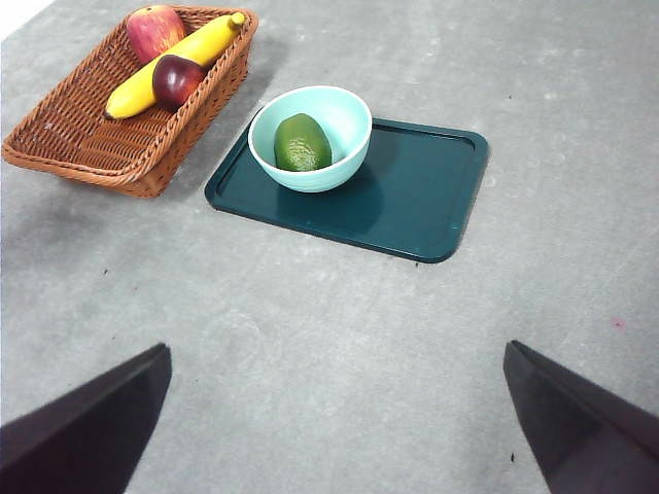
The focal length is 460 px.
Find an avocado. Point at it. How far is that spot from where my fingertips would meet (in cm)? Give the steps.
Where the fingertips would meet: at (341, 357), depth ≈ 12.3 cm
Avocado: at (301, 142), depth ≈ 45.2 cm
Ahead = object depth - fingertip depth = 45.2 - 12.3 = 32.9 cm
Right of the fingertips ≈ -3.7 cm
Down from the fingertips ≈ -13.0 cm
Distance = √(ahead² + right² + down²) = √(32.9² + (-3.7)² + (-13.0)²) = 35.6 cm
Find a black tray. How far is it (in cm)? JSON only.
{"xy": [422, 197], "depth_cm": 45.1}
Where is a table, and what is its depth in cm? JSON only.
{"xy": [310, 329], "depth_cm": 39.1}
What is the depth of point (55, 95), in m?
0.54
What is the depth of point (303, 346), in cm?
38.3
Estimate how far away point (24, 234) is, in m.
0.51
